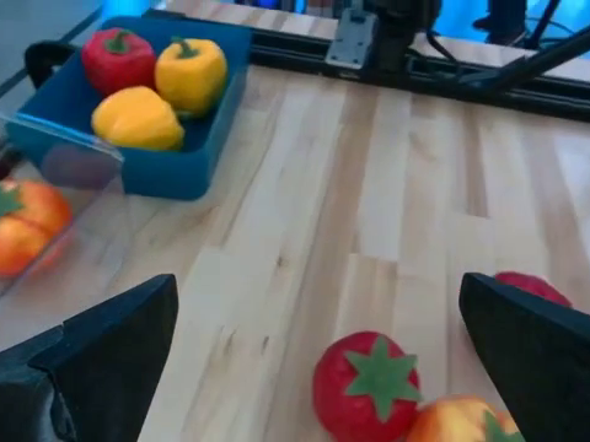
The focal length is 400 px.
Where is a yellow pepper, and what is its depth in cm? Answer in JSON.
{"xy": [189, 63], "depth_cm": 42.1}
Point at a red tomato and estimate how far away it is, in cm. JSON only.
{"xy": [365, 382], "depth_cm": 22.8}
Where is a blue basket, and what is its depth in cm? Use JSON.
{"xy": [162, 173], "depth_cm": 36.4}
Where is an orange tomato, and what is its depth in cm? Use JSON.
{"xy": [15, 215], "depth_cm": 29.5}
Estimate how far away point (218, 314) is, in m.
0.32
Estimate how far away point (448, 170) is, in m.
0.44
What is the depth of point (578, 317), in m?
0.08
